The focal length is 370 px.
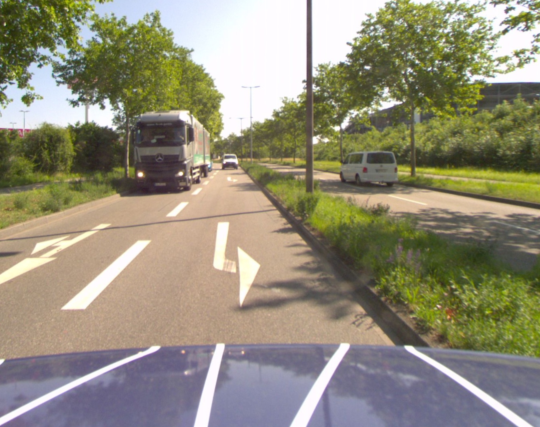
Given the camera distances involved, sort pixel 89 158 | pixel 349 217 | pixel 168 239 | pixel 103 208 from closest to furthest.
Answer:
pixel 168 239, pixel 349 217, pixel 103 208, pixel 89 158

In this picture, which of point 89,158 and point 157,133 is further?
point 89,158

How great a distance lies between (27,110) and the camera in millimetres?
10630

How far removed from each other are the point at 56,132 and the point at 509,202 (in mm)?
26855

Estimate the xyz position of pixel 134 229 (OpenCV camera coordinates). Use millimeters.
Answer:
(-3297, 383, 8568)

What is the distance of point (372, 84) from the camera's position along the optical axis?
23.1 metres

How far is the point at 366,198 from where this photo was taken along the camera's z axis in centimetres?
1561

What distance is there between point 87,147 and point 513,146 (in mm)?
35347

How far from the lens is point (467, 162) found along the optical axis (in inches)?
1423

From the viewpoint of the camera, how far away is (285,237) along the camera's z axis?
7.80 meters

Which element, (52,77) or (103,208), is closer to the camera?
(103,208)

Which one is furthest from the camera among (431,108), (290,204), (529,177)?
(529,177)

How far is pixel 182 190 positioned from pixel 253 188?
3.74 metres

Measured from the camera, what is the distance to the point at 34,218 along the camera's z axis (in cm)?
887

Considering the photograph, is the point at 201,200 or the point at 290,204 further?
the point at 201,200

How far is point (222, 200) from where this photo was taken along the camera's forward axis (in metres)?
13.9

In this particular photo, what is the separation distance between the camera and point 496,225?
10.1m

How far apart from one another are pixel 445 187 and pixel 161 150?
43.2 ft

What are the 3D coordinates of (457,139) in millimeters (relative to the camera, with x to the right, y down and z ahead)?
(17593, -7322, 37545)

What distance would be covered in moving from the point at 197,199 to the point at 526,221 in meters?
10.3

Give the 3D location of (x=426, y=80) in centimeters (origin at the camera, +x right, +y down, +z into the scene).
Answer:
(803, -706, 1985)

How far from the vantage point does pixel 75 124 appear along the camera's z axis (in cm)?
3370

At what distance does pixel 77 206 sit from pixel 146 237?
16.7 feet
